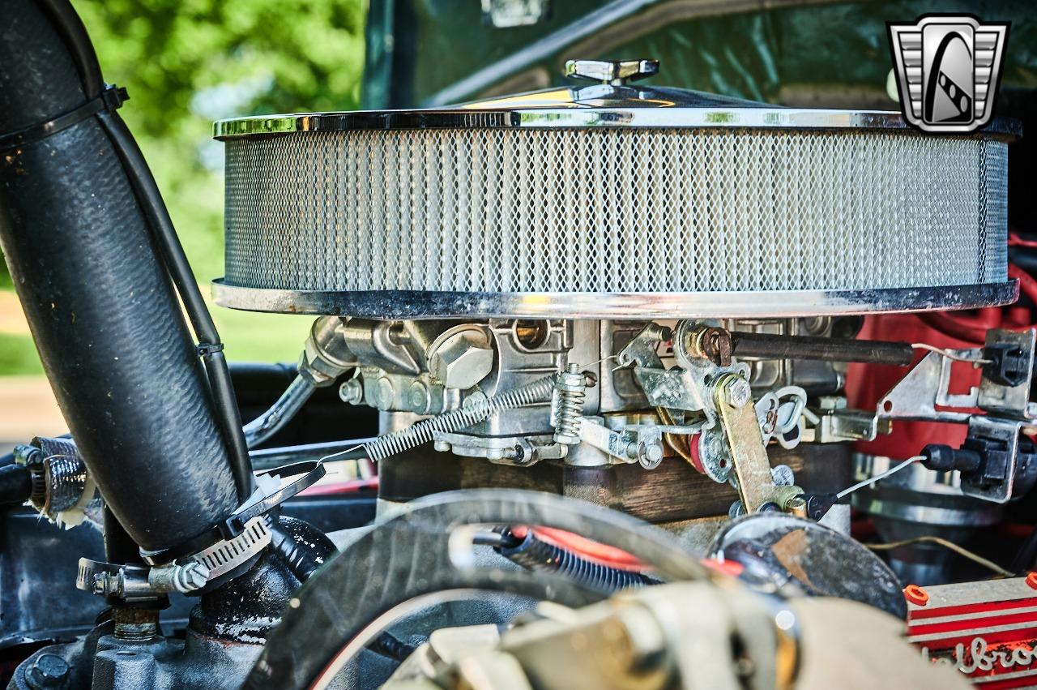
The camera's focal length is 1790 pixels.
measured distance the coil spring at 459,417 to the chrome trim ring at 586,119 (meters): 0.16
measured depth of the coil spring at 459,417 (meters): 0.84
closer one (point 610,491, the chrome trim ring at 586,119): chrome trim ring at 586,119
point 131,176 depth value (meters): 0.78
